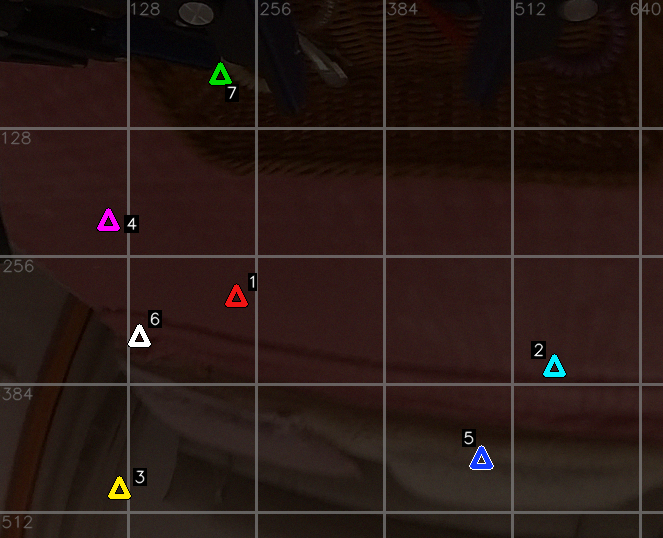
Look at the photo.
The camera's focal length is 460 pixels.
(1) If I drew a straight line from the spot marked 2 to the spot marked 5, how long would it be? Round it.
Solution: approx. 39 centimetres
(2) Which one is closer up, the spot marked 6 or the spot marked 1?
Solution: the spot marked 1
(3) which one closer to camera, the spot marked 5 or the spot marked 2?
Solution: the spot marked 2
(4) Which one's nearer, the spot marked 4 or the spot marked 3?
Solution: the spot marked 4
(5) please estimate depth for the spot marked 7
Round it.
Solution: approx. 27 centimetres
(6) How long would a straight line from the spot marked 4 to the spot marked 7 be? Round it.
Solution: approx. 43 centimetres
